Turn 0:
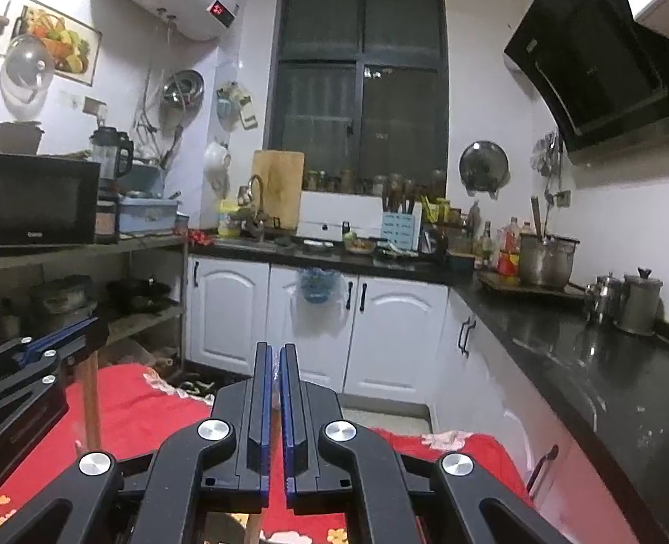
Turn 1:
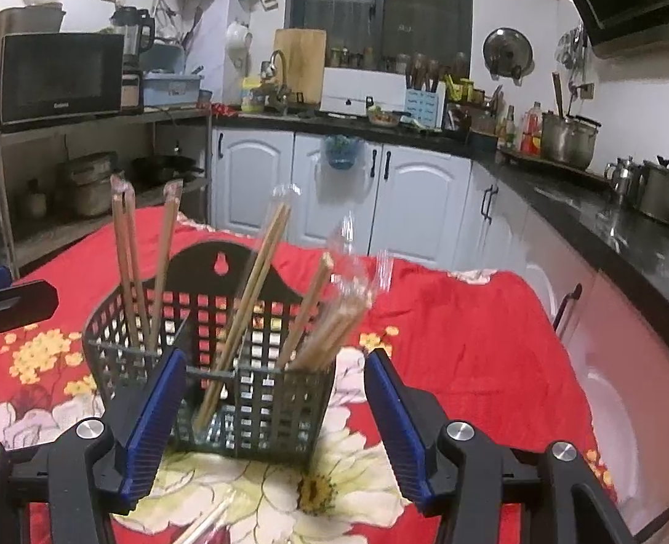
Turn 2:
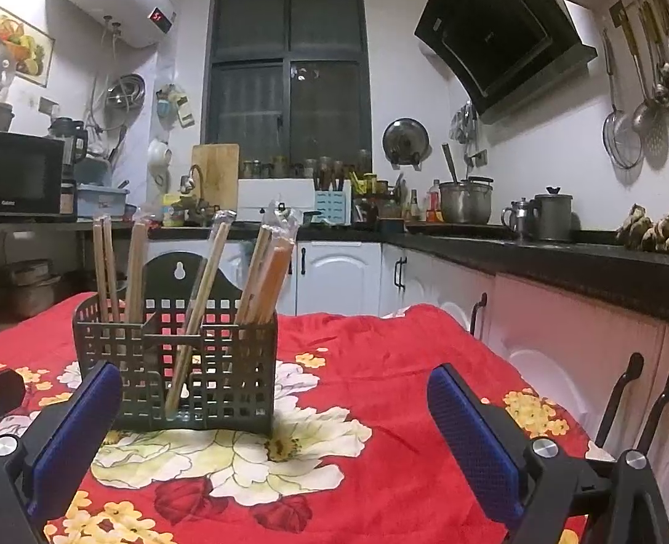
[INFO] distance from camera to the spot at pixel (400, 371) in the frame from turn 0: 1.72 m.
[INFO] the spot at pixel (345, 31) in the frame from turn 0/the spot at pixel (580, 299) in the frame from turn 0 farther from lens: The spot at pixel (345, 31) in the frame from turn 0.
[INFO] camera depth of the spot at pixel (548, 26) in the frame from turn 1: 1.59 m.
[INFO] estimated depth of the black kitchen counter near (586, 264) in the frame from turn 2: 0.33 m.
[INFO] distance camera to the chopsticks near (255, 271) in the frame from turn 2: 0.29 m.
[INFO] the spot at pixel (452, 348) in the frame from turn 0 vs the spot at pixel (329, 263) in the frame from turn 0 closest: The spot at pixel (452, 348) in the frame from turn 0.
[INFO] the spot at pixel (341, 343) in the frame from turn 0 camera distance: 1.73 m.
